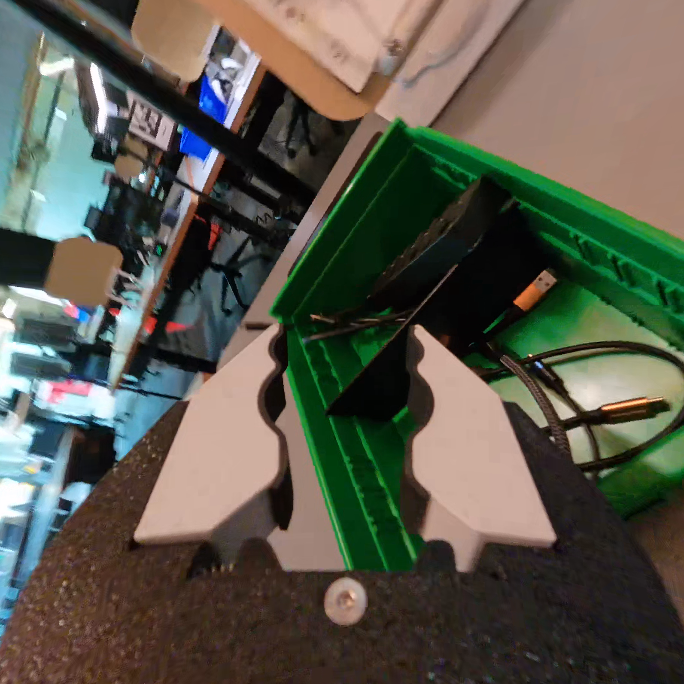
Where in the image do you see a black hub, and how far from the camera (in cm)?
(440,237), 21.5 cm

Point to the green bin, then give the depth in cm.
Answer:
(650, 255), 14.0 cm

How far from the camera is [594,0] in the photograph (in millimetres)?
309

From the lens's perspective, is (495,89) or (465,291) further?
(495,89)

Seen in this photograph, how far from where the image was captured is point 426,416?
0.100m

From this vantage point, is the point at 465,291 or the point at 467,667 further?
the point at 465,291

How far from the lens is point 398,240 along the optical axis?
36.1cm

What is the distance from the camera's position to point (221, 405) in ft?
0.300

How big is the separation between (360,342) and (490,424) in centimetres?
31.3

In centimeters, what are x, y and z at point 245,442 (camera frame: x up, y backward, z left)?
(-2.4, -8.0, 2.2)

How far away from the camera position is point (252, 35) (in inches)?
13.57

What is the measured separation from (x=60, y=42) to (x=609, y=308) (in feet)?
2.704

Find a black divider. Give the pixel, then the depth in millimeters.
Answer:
[382,375], 274 millimeters

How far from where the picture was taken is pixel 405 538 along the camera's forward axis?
219mm

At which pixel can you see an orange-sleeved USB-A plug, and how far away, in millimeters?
[534,291], 250 millimeters

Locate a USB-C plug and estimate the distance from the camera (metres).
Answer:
(632, 407), 0.186 metres

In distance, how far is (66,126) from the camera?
189.48 inches

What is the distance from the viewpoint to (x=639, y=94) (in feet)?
0.831

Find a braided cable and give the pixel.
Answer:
(545, 401)

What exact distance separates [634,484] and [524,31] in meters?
0.426

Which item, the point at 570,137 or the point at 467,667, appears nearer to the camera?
the point at 467,667

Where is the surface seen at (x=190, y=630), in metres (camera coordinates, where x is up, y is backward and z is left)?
(-0.039, -0.045, 0.020)

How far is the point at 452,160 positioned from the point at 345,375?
0.199 meters
